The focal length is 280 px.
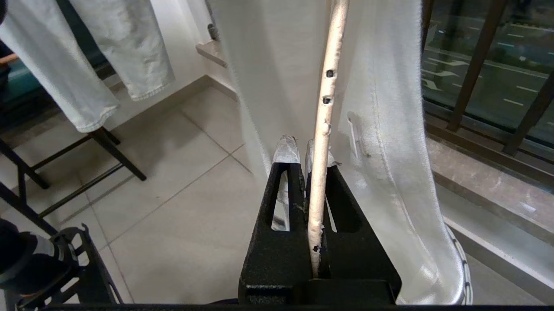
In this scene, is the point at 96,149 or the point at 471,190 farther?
the point at 96,149

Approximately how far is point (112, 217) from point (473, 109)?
1.372 meters

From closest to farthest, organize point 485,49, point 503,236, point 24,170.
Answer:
1. point 485,49
2. point 503,236
3. point 24,170

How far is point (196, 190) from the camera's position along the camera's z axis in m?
1.205

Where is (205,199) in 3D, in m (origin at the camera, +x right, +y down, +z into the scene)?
(-0.304, 0.176, 1.163)

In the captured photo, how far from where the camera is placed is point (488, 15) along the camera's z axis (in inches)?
20.08

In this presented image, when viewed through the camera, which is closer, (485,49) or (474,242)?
(485,49)

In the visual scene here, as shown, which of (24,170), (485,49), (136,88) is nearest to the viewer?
(485,49)

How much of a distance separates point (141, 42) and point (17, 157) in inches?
36.36

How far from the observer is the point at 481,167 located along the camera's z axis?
26.62 inches

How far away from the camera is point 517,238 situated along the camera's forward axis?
66.6 cm

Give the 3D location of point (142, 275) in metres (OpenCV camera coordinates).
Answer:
(-0.499, 0.433, 1.017)

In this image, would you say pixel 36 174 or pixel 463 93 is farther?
pixel 36 174

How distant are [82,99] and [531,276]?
1233 millimetres

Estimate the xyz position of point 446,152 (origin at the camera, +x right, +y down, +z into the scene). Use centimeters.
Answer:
(43.4, -1.1, 72.6)

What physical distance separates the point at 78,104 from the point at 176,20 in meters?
0.875

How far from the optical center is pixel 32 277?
0.445 meters

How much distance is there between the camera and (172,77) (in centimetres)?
101.4

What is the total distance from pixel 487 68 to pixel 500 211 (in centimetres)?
31.5

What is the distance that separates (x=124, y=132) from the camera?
1.559 meters

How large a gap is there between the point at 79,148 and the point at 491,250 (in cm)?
190.4

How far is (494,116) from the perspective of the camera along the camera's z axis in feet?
2.145

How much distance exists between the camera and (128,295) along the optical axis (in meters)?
0.980
